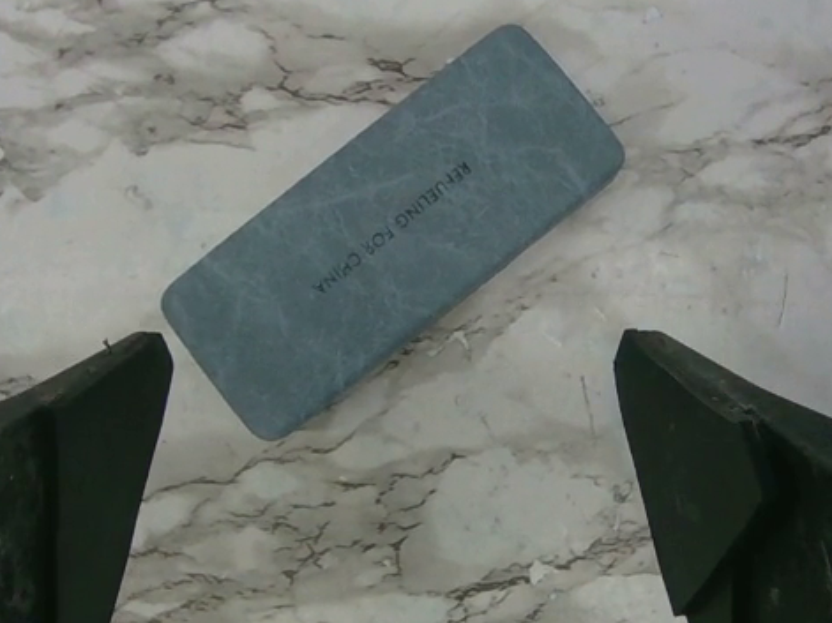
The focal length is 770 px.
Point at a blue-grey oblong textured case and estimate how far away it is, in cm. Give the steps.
Pixel: (491, 152)
Opposite edges: (209, 376), (575, 86)
Span in the image = sqrt((575 - 209)^2 + (376 - 86)^2) = 467 px
Real span: about 15.8 cm
Depth = focal length * real span / span in the image = 770 * 15.8 / 467 = 26.1 cm
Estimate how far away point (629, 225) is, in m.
0.292
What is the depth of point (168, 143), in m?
0.301
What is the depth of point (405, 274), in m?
0.259
